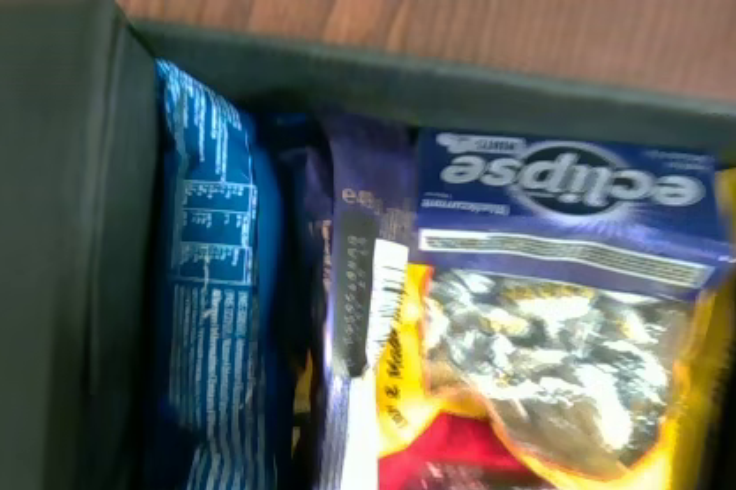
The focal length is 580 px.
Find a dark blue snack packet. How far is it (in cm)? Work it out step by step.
Location: (221, 369)
Opposite edges: (157, 346), (279, 350)
Size in the image = sqrt((279 - 157)^2 + (350 - 346)^2) = 122 px
Physical size ≈ 3.1 cm
Depth = focal length * physical size / size in the image = 580 * 3.1 / 122 = 14.7 cm
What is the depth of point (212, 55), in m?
0.124
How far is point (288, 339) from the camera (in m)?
0.142
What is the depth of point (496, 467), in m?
0.177
